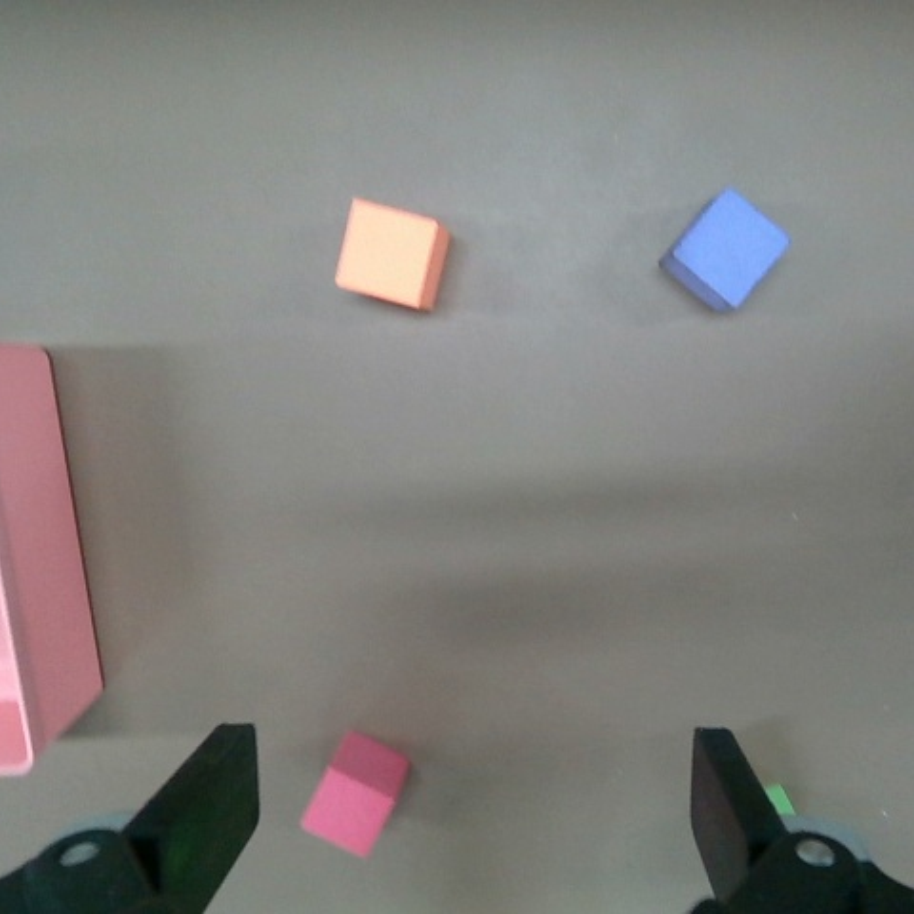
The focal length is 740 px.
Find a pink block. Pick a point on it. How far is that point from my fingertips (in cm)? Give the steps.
Where the fingertips would meet: at (477, 744), depth ≈ 16.4 cm
Pink block: at (355, 798), depth ≈ 58.2 cm
Ahead = object depth - fingertip depth = 58.2 - 16.4 = 41.8 cm
Right of the fingertips ≈ -12.4 cm
Down from the fingertips ≈ 20.2 cm
Total distance = sqrt(ahead^2 + right^2 + down^2) = sqrt(41.8^2 + (-12.4)^2 + 20.2^2) = 48.1 cm
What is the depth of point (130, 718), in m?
0.642
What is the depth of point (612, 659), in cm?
61.5
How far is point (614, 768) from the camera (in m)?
0.632
